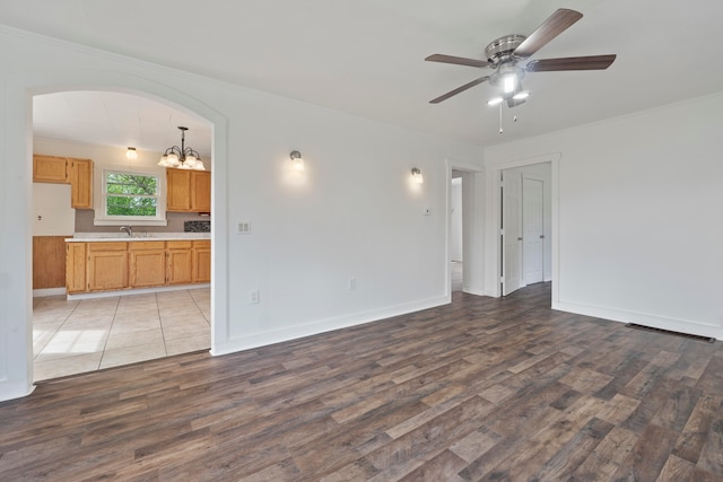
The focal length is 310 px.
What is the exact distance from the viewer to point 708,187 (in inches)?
129

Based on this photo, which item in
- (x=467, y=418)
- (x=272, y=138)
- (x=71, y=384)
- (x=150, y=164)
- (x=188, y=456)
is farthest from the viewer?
(x=150, y=164)

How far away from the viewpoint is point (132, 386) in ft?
7.64

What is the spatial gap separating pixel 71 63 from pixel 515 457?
3.97m

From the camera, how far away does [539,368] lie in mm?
2598

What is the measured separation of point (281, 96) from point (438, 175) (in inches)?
101

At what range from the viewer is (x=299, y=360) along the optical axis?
279 centimetres

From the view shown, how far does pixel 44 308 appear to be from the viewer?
14.5 feet

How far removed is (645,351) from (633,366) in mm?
501

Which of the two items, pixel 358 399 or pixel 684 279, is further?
pixel 684 279

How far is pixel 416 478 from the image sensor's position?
57.6 inches

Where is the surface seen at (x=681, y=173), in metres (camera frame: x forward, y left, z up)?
(3.44, -3.61, 0.76)

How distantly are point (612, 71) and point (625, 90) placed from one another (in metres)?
0.59

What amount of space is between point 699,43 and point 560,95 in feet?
3.25

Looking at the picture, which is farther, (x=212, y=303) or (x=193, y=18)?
(x=212, y=303)

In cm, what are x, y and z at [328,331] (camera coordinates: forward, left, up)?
(356, 39, -105)

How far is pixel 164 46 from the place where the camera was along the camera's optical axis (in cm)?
235

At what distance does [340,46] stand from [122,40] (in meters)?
1.61

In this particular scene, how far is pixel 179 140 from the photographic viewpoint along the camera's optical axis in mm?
5133

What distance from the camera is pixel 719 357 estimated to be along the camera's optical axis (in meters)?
2.81

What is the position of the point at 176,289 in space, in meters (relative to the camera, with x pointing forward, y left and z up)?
(5.96, 3.61, -0.95)

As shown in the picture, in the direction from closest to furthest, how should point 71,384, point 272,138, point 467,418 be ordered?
1. point 467,418
2. point 71,384
3. point 272,138

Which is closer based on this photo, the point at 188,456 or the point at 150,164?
the point at 188,456
